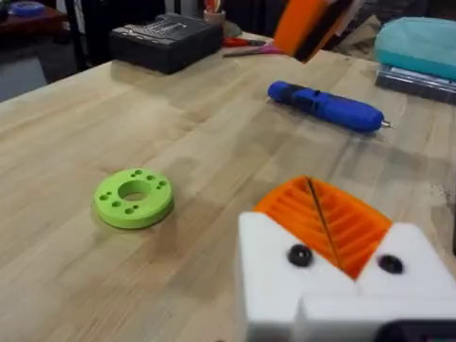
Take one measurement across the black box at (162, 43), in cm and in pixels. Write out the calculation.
Actual size ≈ 26.4 cm
Edge pixels: (110, 43), (221, 43)
Apparent size = 221 - 110 = 111 px
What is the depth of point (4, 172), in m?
0.448
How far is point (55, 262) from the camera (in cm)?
34.3
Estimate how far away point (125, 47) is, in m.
0.747
